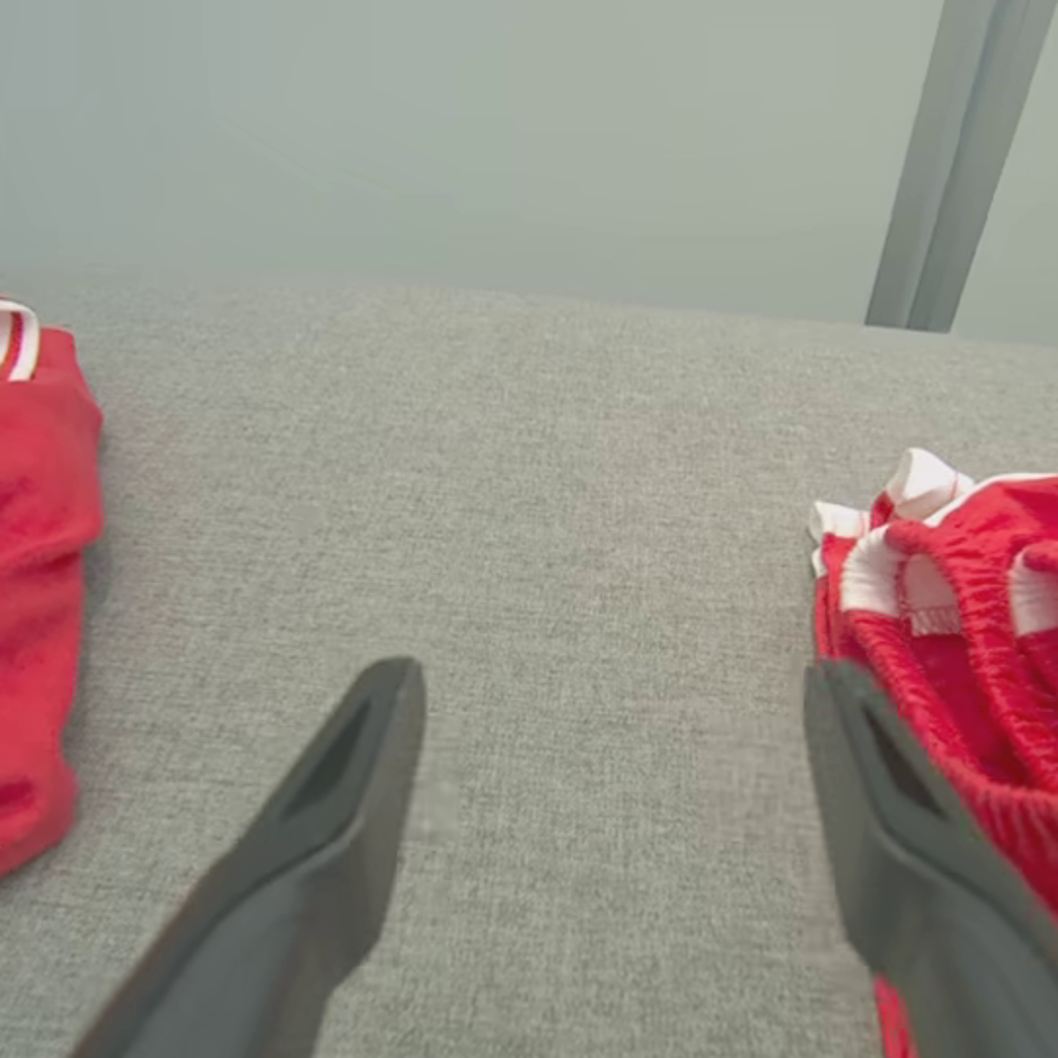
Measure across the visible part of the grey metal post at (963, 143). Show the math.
True size ≈ 6.4 cm
Edge pixels: (914, 130), (1005, 154)
Size in pixels = √((1005 − 914)² + (154 − 130)²) = 94 px
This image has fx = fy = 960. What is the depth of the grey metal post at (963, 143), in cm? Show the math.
Depth = focal length × true size ÷ size in pixels = 960 × 6.4 ÷ 94 = 65.4 cm
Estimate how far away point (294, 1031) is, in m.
0.072
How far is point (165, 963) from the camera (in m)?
0.068
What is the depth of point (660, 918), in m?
0.171
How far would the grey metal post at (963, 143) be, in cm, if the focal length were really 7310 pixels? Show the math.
Depth = focal length × true size ÷ size in pixels = 7310 × 6.4 ÷ 94 = 497.7 cm
